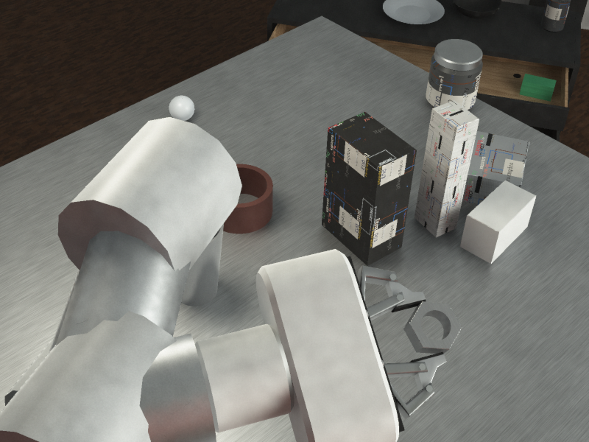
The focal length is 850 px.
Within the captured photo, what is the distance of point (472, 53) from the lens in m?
1.339

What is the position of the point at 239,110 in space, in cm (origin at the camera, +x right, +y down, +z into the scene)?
(-8.8, -17.7, 137.1)

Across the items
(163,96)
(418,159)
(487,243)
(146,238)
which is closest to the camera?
(146,238)

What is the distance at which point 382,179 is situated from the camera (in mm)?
1026

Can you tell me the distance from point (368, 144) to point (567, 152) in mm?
428

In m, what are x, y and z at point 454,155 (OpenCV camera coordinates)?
(0.201, -0.082, 1.071)

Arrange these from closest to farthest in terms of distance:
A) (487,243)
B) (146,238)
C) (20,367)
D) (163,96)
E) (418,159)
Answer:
(146,238) → (20,367) → (487,243) → (418,159) → (163,96)

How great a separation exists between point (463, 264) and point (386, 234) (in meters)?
0.114

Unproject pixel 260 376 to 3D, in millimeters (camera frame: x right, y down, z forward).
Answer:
(-21, 97, 534)

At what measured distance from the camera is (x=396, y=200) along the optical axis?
1.072 metres

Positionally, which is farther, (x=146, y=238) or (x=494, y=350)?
(x=494, y=350)

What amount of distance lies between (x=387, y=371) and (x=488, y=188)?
0.676 meters

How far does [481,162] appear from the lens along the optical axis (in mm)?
1207

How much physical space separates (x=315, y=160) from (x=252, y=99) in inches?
7.24

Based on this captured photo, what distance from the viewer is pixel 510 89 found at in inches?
96.25

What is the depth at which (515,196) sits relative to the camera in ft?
3.750

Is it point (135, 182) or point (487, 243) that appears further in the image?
point (487, 243)

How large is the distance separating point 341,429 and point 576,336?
602mm

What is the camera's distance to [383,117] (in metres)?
1.368

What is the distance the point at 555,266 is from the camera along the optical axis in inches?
44.52

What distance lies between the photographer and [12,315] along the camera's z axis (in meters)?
1.043

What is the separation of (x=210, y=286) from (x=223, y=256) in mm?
87
